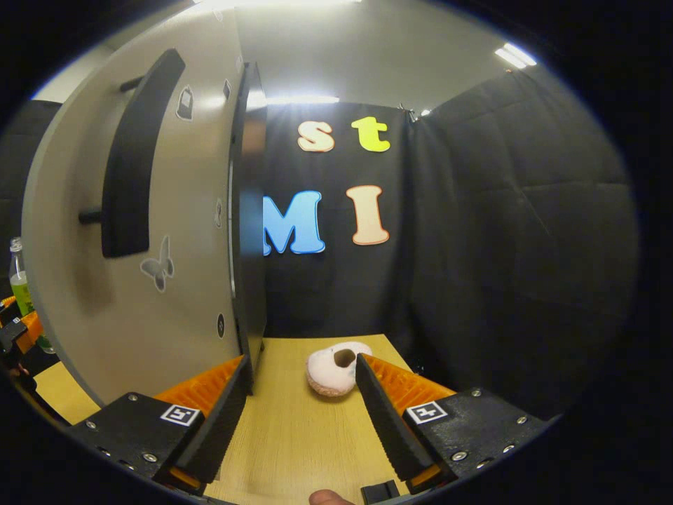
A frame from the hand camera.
Out of the surface at column 474, row 329 and the surface at column 243, row 204, which is closer in?
The surface at column 243, row 204
For this image, determine the depth of the surface at column 308, row 252.
Approximately 856 mm
What margin of depth does the surface at column 341, row 367 have over the surface at column 189, row 393?
Approximately 372 mm
Is the surface at column 226, row 232 less than 230 mm out from the lens? Answer yes or no.
No
